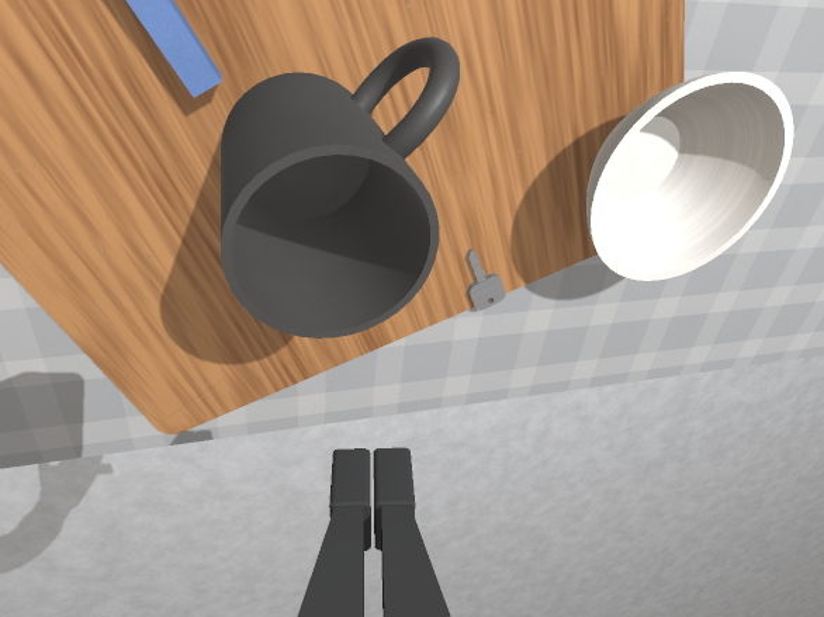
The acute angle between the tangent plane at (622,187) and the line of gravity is 90 deg.
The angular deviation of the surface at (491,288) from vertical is 90 deg.
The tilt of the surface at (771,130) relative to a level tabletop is 69 deg.
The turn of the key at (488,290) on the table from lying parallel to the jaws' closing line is 67 deg.
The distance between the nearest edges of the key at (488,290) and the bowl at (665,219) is 56 mm.
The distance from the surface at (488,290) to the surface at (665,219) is 102 mm.
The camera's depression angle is 50 deg.
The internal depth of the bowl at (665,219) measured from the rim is 38 mm.
